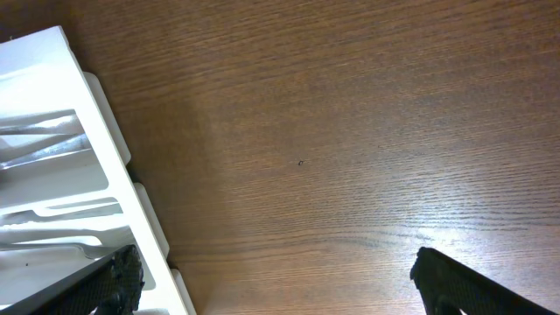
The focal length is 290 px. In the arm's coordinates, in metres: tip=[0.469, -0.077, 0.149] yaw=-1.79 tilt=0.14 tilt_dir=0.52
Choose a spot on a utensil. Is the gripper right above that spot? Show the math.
Utensil: at (76, 144)
Spot straight below the gripper: (296, 138)
Offset right in the image ≈ -0.202 m
Offset up in the image ≈ -0.009 m
Image right, in the arm's axes = (cos(yaw), sin(yaw)) = (cos(-1.79), sin(-1.79)) = (-0.217, -0.976)
Image up, in the arm's axes = (-sin(yaw), cos(yaw)) = (0.976, -0.217)
Move = offset right · image right + offset up · image up = -0.202 · (-0.217, -0.976) + (-0.009) · (0.976, -0.217) = (0.035, 0.199) m
Goal = tip + move = (0.469, -0.077) + (0.035, 0.199) = (0.504, 0.122) m
Distance to move = √(0.035² + 0.199²) = 0.202 m
Lined up (within 0.02 m)? 0.202 ≥ 0.02, so no
